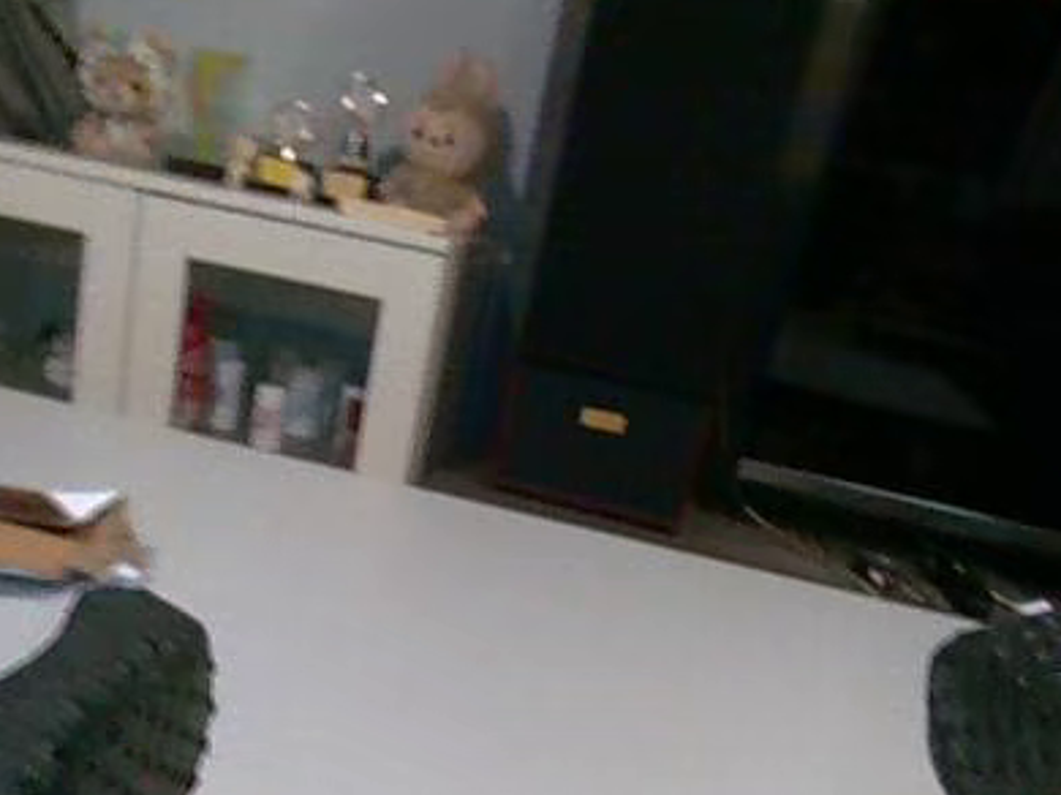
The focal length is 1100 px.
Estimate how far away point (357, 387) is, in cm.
127.5
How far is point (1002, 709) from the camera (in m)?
0.09
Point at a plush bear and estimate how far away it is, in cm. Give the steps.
Position in the image: (126, 77)
Edge pixels: (83, 94), (167, 101)
Size in pixels = √((167 - 83)² + (101 - 94)²) = 84 px
Physical size ≈ 11.0 cm
Distance from the camera = focal length × physical size / size in pixels = 1100 × 11.0 / 84 = 144.0 cm
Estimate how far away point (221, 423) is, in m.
1.31
